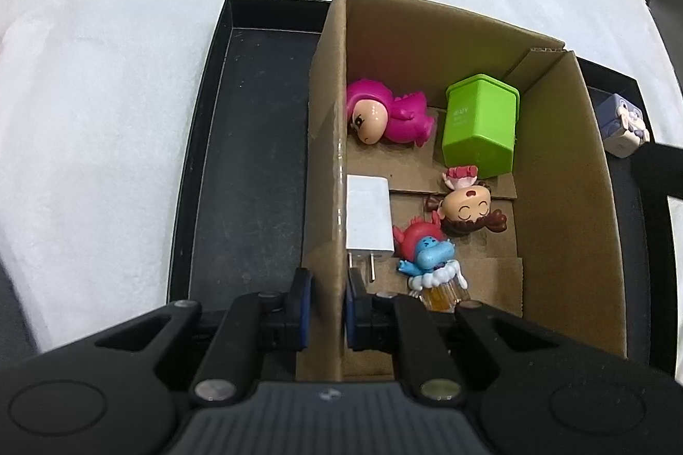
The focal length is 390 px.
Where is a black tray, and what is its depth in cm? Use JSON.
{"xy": [249, 160], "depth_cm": 25.2}
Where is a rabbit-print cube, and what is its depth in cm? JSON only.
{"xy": [624, 122], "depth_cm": 27.0}
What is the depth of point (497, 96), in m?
0.23
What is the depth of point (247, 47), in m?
0.28
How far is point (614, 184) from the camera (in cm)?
29.6
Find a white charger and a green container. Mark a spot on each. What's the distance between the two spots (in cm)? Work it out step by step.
White charger: at (367, 215), depth ≈ 21.8 cm
Green container: at (480, 129), depth ≈ 21.9 cm
Difference across the image ≈ 8.6 cm
Depth difference = 21.9 - 21.8 = 0.1 cm
Total distance = sqrt(difference across the image^2 + depth difference^2) = sqrt(8.6^2 + 0.1^2) = 8.6 cm
